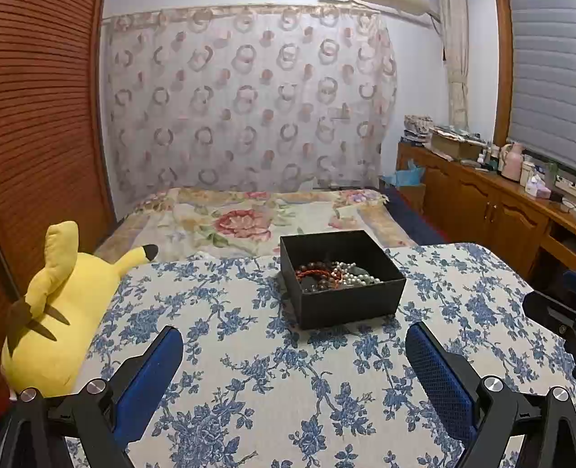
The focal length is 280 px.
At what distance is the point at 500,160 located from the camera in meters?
1.420

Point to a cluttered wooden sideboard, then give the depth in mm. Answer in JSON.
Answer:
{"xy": [498, 194], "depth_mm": 1221}

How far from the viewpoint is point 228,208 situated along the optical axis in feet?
4.472

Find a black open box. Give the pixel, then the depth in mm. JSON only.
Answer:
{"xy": [352, 302], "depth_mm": 299}

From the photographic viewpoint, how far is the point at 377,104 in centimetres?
201.2

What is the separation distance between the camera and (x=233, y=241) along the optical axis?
105.5 cm

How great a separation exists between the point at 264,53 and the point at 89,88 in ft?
4.358

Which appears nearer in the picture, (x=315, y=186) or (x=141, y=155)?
(x=141, y=155)

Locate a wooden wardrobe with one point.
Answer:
[24, 121]

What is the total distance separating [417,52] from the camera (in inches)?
72.72

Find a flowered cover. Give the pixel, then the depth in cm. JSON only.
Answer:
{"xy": [258, 217], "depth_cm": 126.8}

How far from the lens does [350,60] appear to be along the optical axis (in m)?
1.841

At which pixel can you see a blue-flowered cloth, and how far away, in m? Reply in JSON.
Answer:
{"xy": [276, 416], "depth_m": 0.210}

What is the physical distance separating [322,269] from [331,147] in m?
1.950

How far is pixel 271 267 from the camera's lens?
421 mm

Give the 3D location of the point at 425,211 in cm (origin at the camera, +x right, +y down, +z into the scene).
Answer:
(102.9, -17.9, 190.6)

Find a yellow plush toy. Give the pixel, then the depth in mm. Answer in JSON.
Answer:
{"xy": [64, 302], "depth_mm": 432}

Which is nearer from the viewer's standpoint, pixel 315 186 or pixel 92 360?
pixel 92 360

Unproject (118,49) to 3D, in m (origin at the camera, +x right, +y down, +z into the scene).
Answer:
(-1.307, -1.441, 1.495)

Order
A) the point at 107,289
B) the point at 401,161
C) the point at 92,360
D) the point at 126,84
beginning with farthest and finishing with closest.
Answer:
the point at 401,161 → the point at 126,84 → the point at 107,289 → the point at 92,360

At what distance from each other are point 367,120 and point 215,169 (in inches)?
49.85

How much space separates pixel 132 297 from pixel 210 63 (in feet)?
6.451

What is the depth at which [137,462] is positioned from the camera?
0.490 ft
